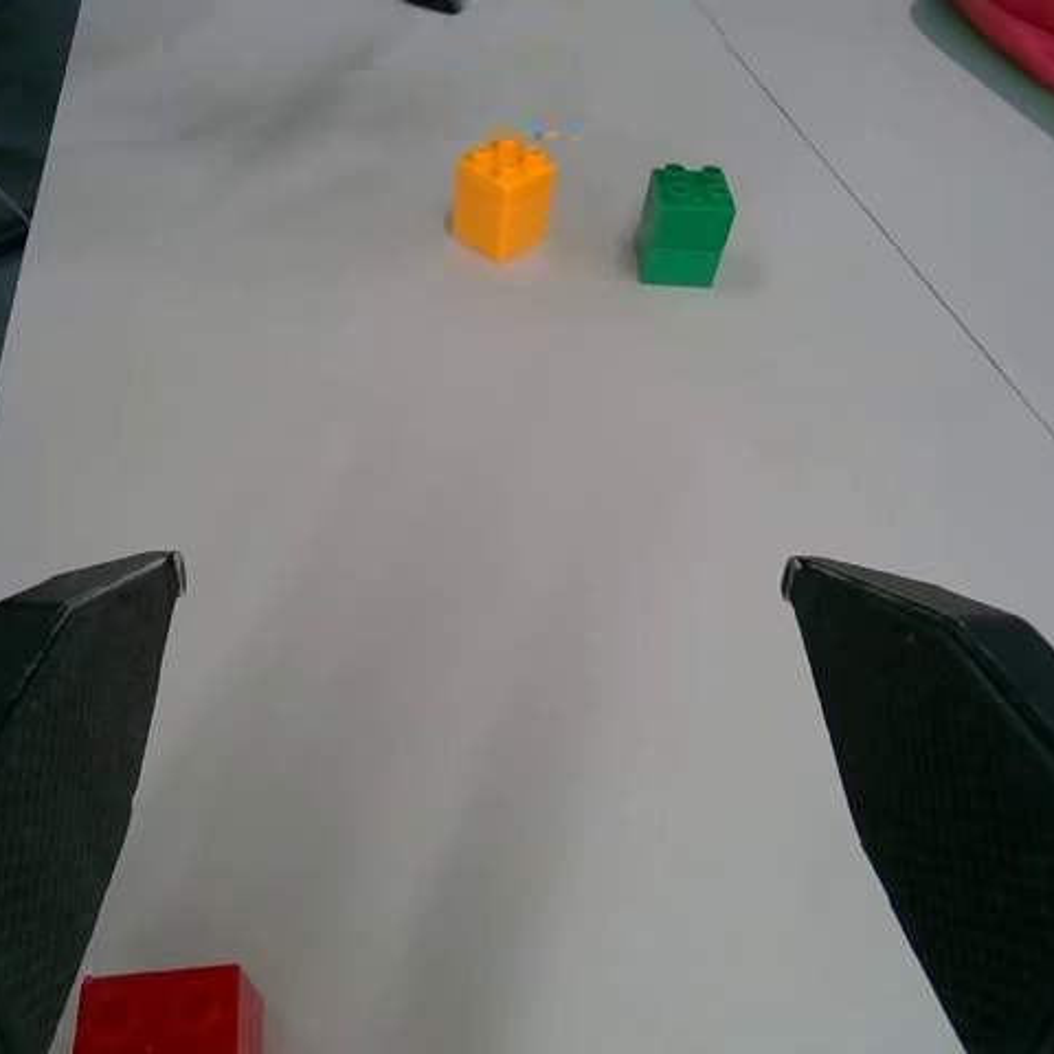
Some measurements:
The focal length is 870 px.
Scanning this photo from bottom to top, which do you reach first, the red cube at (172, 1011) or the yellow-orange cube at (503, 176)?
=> the red cube
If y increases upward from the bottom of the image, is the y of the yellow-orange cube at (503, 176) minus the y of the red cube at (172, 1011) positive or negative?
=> positive
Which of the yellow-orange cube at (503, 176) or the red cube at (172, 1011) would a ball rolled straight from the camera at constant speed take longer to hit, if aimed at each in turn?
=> the yellow-orange cube
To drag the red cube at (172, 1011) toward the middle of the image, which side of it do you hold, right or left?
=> right
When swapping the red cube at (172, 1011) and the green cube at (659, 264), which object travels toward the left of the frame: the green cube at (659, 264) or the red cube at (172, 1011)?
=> the green cube
